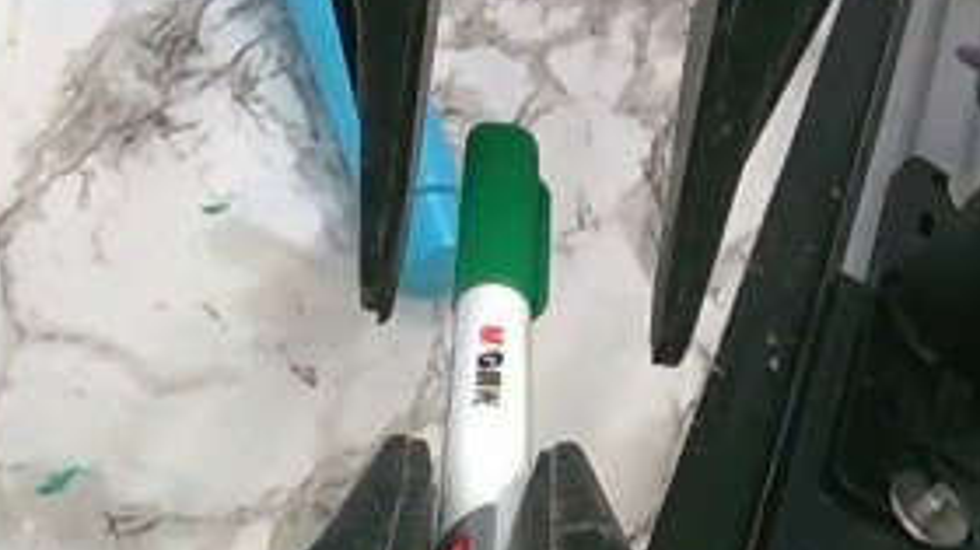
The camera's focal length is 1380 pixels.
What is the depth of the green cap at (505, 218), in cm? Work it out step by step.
True size ≈ 1.2 cm
Endpoints: (460, 218), (547, 218)
Size in pixels = 547 - 460 = 87 px
Depth = focal length * true size / size in pixels = 1380 * 1.2 / 87 = 19.0 cm
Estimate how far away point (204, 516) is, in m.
0.338
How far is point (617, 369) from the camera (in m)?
0.435
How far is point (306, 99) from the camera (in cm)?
44.7
